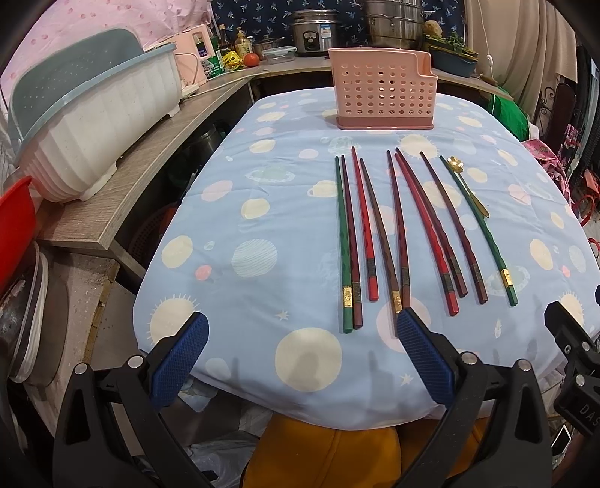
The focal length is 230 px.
From the lens, the spot at (342, 294) is about 19.2 cm away.
In camera coordinates, the spot at (384, 317) has a depth of 17.3 cm.
Measured from the camera, the spot at (167, 399) is 6.0 cm away.
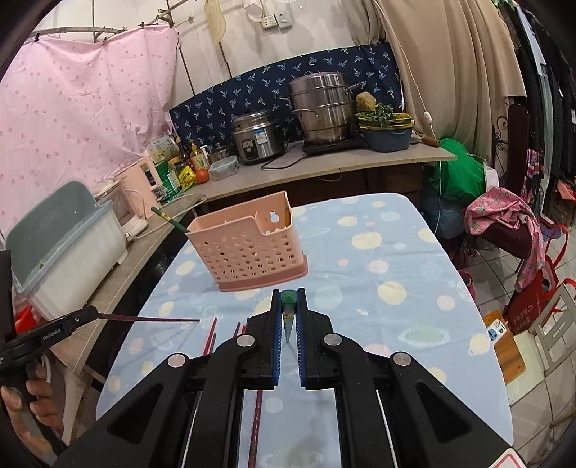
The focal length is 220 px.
From the lens, the spot at (118, 189) is about 64.9 cm away.
In camera coordinates, the spot at (305, 93) has a depth of 78.5 cm.
Measured from the camera, the spot at (249, 392) is 24.9 cm away.
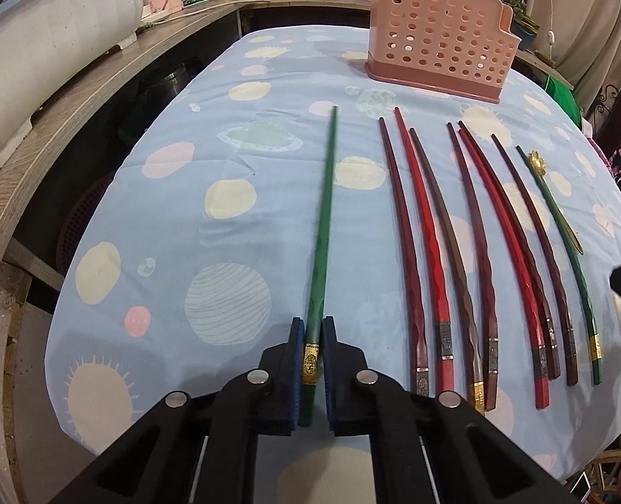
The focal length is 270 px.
From the lens, the spot at (189, 88) is about 25.9 cm away.
In camera coordinates, the spot at (355, 327) has a depth of 12.7 cm.
Measured from the camera, the spot at (254, 149) is 19.1 cm away.
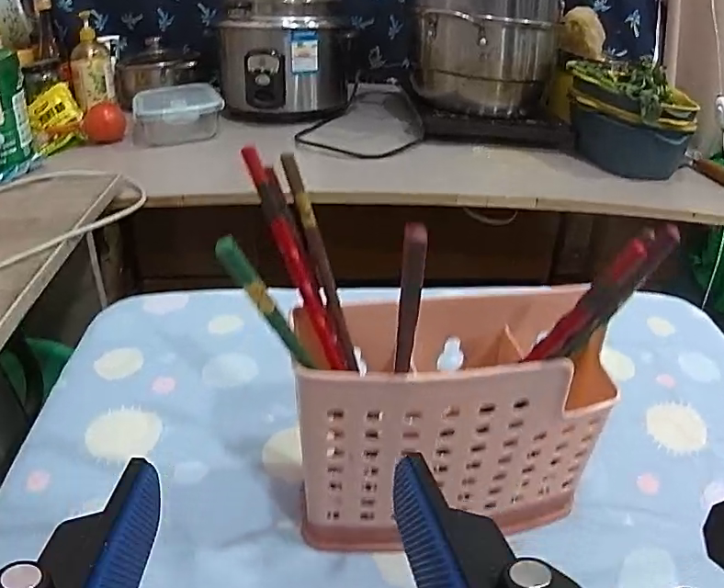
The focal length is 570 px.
From the lens, the spot at (285, 411) is about 43.3 cm away.
In camera coordinates, the spot at (174, 4) has a depth of 109.7 cm.
Measured from the camera, the spot at (404, 564) is 31.9 cm away.
